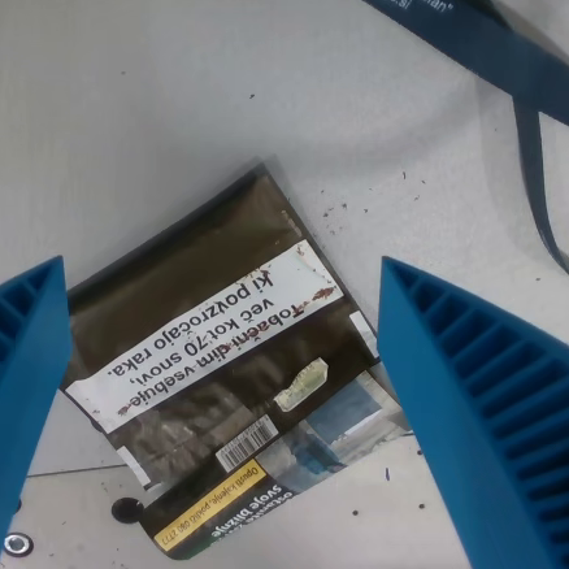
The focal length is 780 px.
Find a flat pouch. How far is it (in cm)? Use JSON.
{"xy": [224, 376], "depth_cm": 38.4}
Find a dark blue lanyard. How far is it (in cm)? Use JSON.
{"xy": [483, 43], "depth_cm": 31.3}
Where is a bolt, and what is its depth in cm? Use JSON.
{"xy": [16, 543], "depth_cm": 44.3}
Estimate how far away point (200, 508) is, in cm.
39.8
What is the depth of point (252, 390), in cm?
38.4
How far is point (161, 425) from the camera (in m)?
0.395
